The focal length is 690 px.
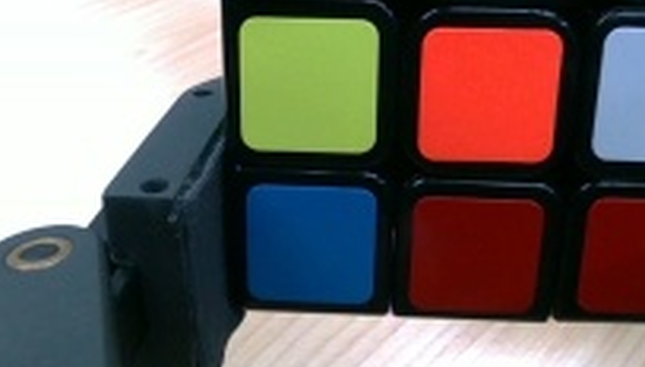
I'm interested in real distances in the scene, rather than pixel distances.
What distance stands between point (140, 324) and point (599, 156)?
0.055m

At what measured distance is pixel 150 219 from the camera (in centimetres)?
7.5

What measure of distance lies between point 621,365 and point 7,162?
9.62 inches

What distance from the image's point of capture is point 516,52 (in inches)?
2.99

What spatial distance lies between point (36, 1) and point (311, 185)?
378 millimetres

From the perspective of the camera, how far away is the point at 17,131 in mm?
312

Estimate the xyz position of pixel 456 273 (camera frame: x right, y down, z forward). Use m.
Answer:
(0.017, 0.011, 0.087)

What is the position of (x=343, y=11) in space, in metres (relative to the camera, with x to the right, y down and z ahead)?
(0.002, -0.020, 0.077)

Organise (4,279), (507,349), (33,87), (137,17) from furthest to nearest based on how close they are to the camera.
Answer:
(137,17)
(33,87)
(507,349)
(4,279)

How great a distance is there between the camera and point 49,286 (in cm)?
7.0

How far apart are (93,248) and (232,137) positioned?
0.067ft

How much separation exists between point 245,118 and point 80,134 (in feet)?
0.789

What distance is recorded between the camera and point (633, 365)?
0.636 ft

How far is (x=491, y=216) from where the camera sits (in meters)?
0.084

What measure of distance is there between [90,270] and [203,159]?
0.018 metres

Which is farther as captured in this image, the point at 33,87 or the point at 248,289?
the point at 33,87

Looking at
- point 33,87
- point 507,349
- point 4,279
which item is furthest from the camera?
point 33,87

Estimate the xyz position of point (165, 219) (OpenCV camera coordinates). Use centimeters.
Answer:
(-1.6, 0.4, 7.4)

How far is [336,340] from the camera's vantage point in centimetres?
21.3

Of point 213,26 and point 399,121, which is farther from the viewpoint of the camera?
point 213,26

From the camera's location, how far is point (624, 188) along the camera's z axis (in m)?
0.080

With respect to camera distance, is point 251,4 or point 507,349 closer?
point 251,4

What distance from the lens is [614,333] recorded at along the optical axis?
0.202 meters
